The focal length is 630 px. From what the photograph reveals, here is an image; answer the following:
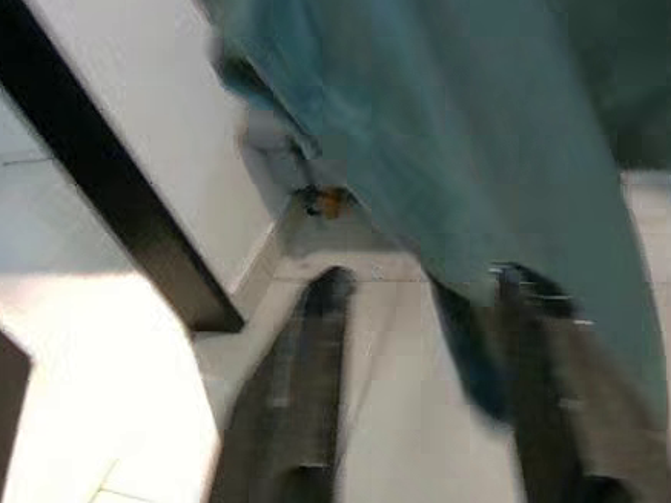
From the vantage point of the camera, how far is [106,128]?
991 millimetres

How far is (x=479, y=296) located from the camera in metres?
0.121

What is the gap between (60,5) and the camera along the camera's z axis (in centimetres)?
93.4

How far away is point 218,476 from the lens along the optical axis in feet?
0.243

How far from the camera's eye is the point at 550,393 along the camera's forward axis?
7.6cm

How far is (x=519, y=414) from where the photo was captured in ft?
0.275

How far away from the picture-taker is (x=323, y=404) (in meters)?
0.081

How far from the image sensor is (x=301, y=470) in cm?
7.2

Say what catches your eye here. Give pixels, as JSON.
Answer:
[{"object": "loose hem", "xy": [493, 226]}]
